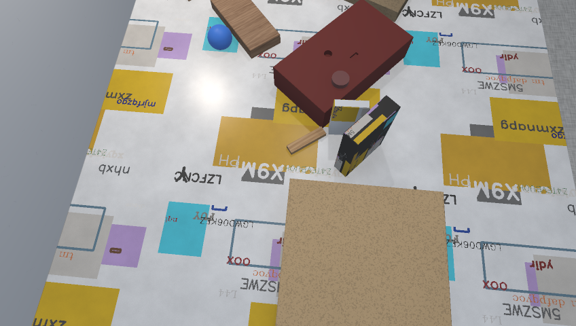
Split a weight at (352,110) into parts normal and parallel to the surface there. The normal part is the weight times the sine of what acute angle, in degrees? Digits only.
2
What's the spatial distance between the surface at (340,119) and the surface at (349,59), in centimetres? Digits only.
10
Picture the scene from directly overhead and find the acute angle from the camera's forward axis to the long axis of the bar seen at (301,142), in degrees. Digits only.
60
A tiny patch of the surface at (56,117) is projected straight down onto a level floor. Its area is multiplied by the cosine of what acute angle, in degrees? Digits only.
90
